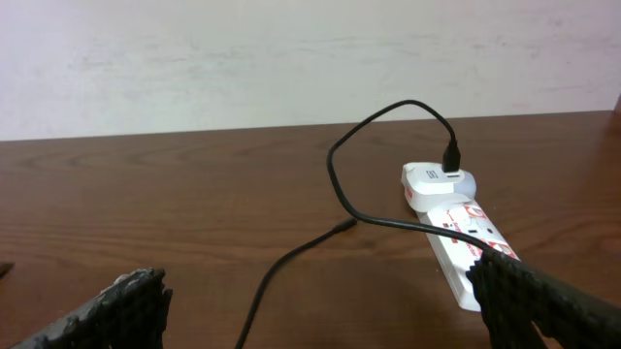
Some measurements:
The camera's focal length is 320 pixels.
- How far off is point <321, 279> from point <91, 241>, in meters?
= 0.275
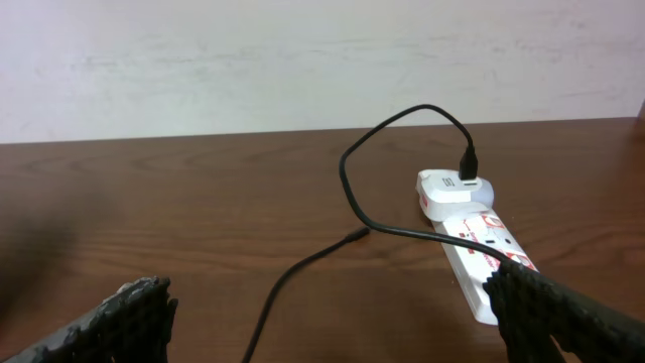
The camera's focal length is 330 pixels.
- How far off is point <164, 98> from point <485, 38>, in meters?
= 0.562
